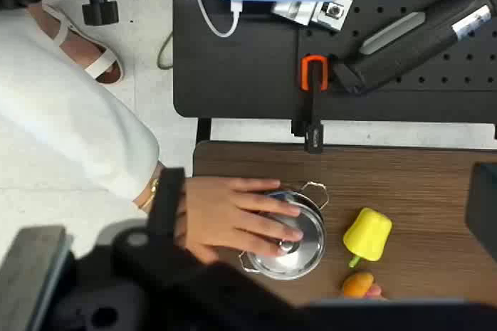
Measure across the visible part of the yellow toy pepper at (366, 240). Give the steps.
True size ≈ 4.8 cm
Edge pixels: (347, 230), (383, 250)
Size in pixels = √((383 − 347)² + (250 − 230)²) = 41 px
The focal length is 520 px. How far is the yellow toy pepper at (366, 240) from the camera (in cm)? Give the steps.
Distance = focal length × true size / size in pixels = 520 × 4.8 / 41 = 60.9 cm
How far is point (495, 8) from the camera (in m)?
0.527
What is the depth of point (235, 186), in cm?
57.5
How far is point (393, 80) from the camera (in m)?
0.593
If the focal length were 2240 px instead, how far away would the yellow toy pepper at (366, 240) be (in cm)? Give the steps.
Distance = focal length × true size / size in pixels = 2240 × 4.8 / 41 = 262.2 cm
